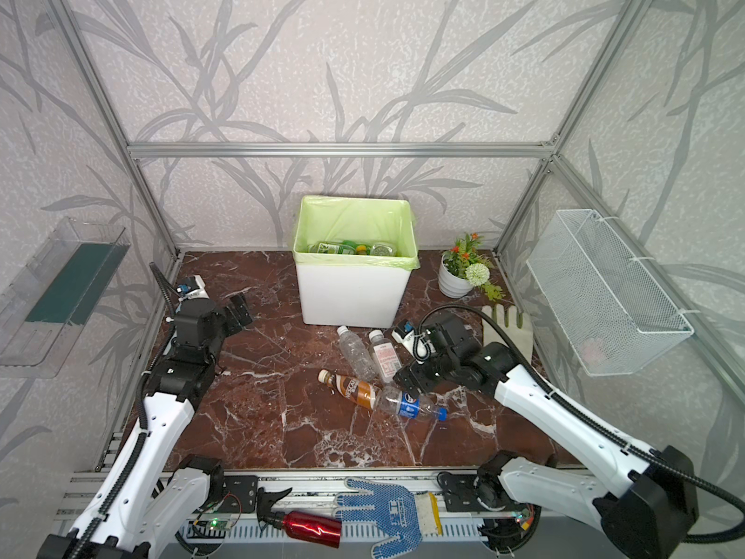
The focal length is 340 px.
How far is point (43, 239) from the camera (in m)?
0.71
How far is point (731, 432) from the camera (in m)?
0.58
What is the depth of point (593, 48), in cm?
80.1
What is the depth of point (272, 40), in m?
0.79
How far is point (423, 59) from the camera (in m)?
0.82
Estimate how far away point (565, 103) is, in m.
0.90
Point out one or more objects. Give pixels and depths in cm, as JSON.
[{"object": "red metal flask", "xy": [326, 531], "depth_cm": 67.0}, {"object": "blue dotted knit glove", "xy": [395, 508], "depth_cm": 72.6}, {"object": "potted plant white pot", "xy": [463, 268], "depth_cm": 100.5}, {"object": "yellow sponge pad", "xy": [427, 506], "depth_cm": 73.0}, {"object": "clear bottle white cap", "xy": [357, 357], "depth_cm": 95.5}, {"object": "white wire mesh basket", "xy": [607, 323], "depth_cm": 79.2}]
